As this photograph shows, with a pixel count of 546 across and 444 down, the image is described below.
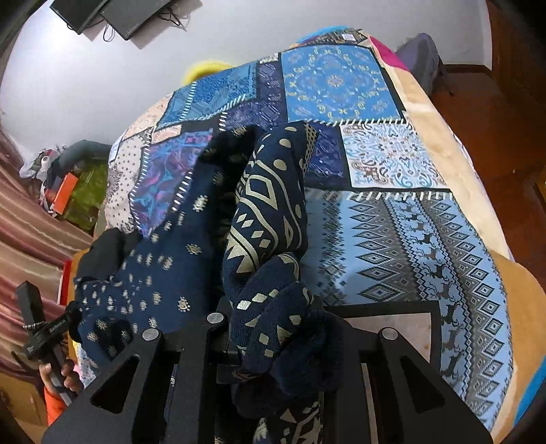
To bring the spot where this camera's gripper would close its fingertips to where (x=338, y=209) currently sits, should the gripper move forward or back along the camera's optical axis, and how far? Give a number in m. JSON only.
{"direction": "forward", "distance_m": 0.054}

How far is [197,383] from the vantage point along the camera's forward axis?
0.047 metres

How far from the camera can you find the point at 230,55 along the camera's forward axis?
830 millimetres

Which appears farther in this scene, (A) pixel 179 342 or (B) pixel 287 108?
(B) pixel 287 108

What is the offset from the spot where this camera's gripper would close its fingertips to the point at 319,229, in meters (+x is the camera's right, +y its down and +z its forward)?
(0.043, -0.034, 0.040)

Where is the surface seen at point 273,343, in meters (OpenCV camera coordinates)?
(0.003, 0.044, 0.069)

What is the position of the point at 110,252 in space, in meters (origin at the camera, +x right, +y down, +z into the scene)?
(-0.312, 0.054, 0.335)

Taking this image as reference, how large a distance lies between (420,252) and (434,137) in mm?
239

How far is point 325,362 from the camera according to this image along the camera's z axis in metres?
0.063

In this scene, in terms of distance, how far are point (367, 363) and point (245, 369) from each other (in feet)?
0.164

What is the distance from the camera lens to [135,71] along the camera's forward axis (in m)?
0.775

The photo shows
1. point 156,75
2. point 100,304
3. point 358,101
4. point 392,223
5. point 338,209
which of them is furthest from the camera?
point 156,75

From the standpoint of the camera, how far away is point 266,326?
0.235ft

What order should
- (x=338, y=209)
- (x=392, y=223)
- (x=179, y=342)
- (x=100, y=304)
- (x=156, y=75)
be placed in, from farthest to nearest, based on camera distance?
(x=156, y=75)
(x=100, y=304)
(x=338, y=209)
(x=392, y=223)
(x=179, y=342)

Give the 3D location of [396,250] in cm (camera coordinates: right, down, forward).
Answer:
(9.1, 1.7, 12.6)

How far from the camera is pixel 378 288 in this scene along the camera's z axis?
108 mm

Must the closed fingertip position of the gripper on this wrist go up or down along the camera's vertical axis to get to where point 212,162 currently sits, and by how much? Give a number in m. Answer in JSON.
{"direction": "up", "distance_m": 0.087}

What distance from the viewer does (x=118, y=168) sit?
40.5 cm

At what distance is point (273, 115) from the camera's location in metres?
0.318

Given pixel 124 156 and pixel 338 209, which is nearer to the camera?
pixel 338 209

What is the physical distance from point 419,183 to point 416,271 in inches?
5.21

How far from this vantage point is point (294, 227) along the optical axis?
0.115 metres

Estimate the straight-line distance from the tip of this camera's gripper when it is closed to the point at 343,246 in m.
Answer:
0.061

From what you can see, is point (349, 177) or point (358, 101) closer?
point (349, 177)

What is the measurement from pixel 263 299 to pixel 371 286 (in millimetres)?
71

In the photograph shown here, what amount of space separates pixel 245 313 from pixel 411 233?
0.135 metres
